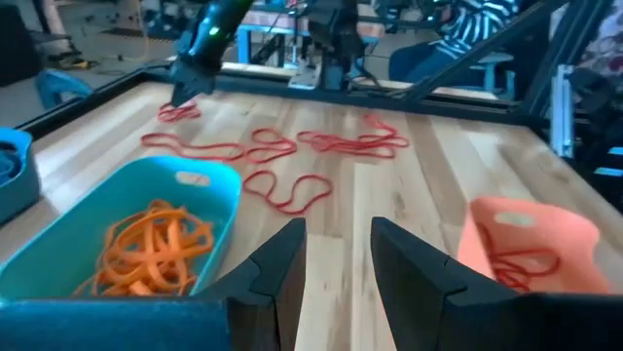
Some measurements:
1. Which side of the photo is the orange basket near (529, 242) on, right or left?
right
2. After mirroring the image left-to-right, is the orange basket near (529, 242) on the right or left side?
left
